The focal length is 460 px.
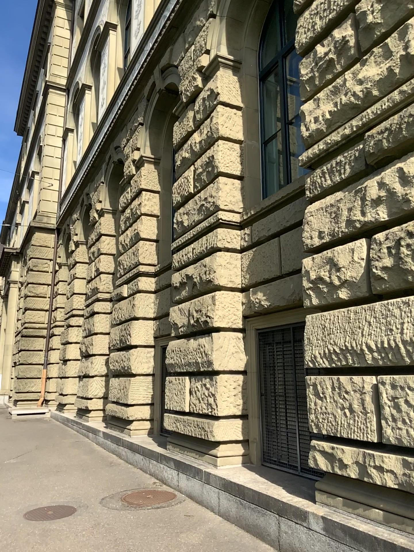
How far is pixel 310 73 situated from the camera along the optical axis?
170 inches

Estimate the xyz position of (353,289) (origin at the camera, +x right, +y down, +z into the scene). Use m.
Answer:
(1.12, 0.14, 3.49)

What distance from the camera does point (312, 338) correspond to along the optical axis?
3.84 meters

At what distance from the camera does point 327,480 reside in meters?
3.53

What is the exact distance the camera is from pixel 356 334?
3.41 metres

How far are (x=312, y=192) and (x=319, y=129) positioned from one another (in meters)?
0.56

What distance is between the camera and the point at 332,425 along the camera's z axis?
3.56 m

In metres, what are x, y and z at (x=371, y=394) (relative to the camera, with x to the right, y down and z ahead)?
(1.15, 0.87, 3.21)

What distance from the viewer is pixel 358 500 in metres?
3.29

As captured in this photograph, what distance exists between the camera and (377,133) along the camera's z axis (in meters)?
3.53

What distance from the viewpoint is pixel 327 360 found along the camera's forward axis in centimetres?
365

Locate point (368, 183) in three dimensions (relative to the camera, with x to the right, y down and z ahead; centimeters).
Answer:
(124, -66, 350)

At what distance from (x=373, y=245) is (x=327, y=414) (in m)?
1.35

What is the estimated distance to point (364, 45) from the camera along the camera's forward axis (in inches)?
148
